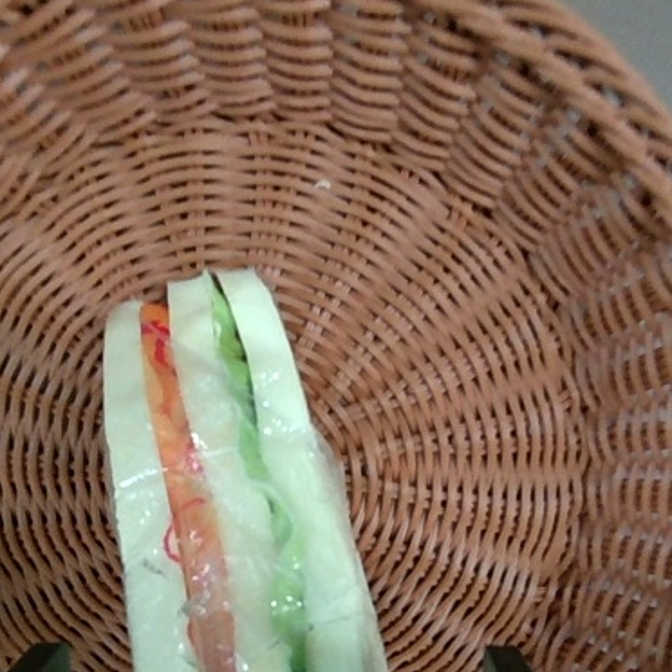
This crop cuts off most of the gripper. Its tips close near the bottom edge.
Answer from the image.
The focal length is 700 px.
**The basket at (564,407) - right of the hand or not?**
yes

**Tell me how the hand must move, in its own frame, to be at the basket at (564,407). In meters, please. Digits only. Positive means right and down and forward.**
(0.086, -0.050, 0.069)

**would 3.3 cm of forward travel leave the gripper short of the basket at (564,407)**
yes

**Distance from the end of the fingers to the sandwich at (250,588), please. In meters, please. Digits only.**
0.028

